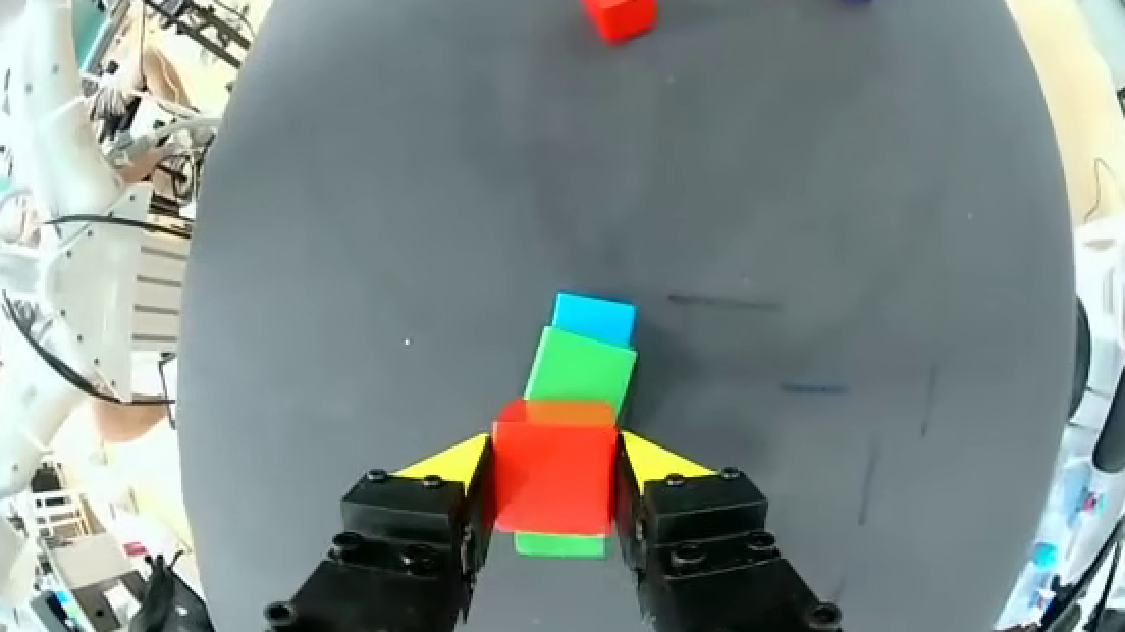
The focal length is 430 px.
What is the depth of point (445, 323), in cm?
19.9
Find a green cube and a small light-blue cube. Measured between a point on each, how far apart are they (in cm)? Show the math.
Green cube: pixel (577, 367), depth ~ 13.1 cm
Small light-blue cube: pixel (600, 319), depth ~ 16.0 cm
Gap across the image ~ 1.6 cm
Depth gap = 16.0 - 13.1 = 2.9 cm
Distance = sqrt(gap across the image**2 + depth gap**2) = sqrt(1.6**2 + 2.9**2) = 3.3 cm
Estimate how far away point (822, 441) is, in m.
0.168
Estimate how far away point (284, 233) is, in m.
0.220
